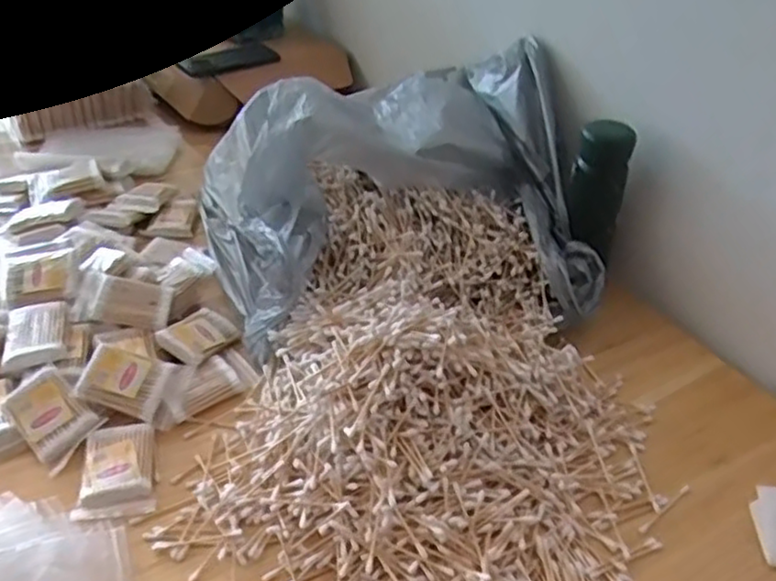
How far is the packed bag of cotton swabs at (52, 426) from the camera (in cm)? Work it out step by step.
Opposite edges: (19, 384), (77, 446)
True size ≈ 7.2 cm
Size in the image = √((77 - 19)² + (446 - 384)²) = 85 px
Focal length ≈ 690 px
Depth = focal length × true size / size in the image = 690 × 7.2 / 85 = 58.4 cm
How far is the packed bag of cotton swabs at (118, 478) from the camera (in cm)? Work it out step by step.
Opposite edges: (113, 427), (113, 519)
True size ≈ 7.4 cm
Size in the image = 519 - 427 = 92 px
Depth = focal length × true size / size in the image = 690 × 7.4 / 92 = 55.5 cm
